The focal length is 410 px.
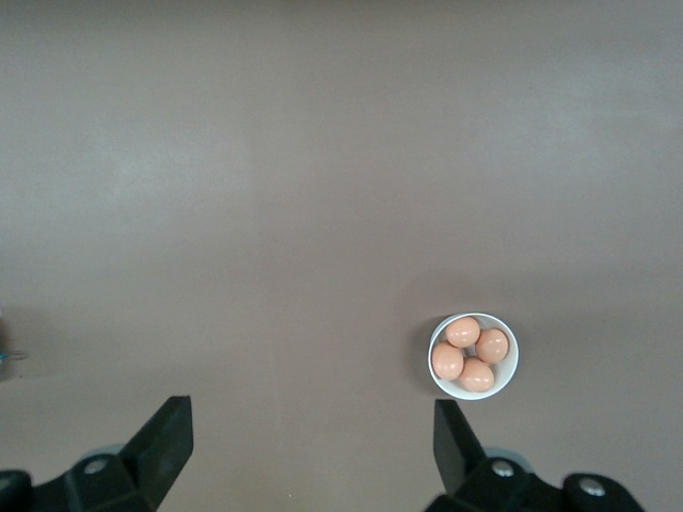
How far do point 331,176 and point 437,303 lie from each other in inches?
8.97

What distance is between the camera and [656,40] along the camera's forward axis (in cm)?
53.2

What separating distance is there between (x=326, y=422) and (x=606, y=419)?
41.0 cm

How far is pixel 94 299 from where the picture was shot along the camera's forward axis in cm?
57.7

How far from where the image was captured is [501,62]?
0.536 metres

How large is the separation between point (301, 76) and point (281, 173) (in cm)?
12.9

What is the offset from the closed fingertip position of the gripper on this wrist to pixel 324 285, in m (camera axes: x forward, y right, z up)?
(0.410, -0.016, 0.021)

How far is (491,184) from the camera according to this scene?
1.824ft

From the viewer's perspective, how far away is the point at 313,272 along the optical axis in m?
0.572

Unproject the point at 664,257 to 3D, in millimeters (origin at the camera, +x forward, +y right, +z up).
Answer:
(568, 445, 0)

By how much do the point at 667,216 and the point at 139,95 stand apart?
732 mm

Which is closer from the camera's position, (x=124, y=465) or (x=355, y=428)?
(x=124, y=465)

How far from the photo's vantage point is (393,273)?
572 mm

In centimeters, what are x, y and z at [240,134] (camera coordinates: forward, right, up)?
(54.8, -13.8, 16.3)

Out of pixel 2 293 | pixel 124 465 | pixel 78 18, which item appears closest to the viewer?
pixel 124 465

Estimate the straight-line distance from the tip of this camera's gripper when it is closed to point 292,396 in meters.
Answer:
0.457

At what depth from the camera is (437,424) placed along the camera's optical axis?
14.3cm

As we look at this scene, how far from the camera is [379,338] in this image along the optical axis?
584 millimetres

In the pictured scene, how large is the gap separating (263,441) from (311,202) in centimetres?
35.5

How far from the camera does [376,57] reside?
0.535 m

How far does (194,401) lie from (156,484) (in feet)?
1.715

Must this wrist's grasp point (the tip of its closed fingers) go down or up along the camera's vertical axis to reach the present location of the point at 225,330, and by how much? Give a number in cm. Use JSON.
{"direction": "down", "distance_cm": 4.3}

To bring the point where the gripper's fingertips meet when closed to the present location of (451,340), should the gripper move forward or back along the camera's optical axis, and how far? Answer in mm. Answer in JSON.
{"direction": "forward", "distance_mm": 373}

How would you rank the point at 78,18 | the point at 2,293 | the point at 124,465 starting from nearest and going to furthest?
the point at 124,465
the point at 78,18
the point at 2,293

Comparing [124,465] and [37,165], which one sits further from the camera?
[37,165]

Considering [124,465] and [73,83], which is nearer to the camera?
[124,465]

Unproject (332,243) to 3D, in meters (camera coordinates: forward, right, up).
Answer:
(0.567, -0.016, 0.019)
